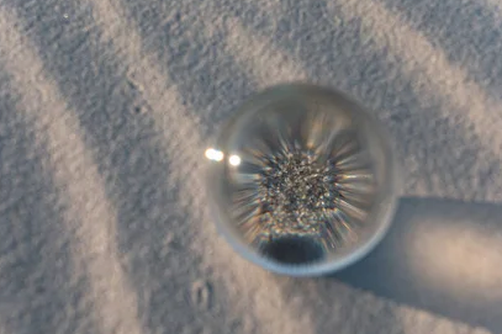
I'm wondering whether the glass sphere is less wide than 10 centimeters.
yep
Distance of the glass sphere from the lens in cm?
34.2 centimeters
